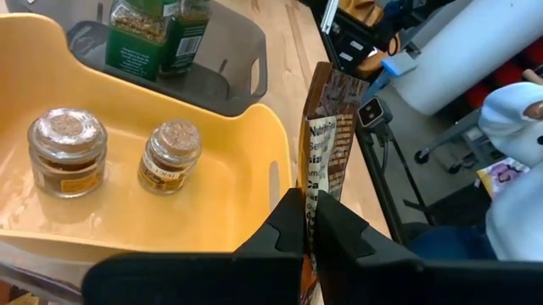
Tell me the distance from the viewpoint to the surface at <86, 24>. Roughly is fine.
30 cm.
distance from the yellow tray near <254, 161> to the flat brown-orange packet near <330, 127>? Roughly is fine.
Best guess: 17 cm.
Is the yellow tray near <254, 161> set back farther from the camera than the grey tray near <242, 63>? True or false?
false
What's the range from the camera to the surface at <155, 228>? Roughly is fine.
22 cm.
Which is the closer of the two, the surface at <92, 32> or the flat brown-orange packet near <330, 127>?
The flat brown-orange packet near <330, 127> is nearer.
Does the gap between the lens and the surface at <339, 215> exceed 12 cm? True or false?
false
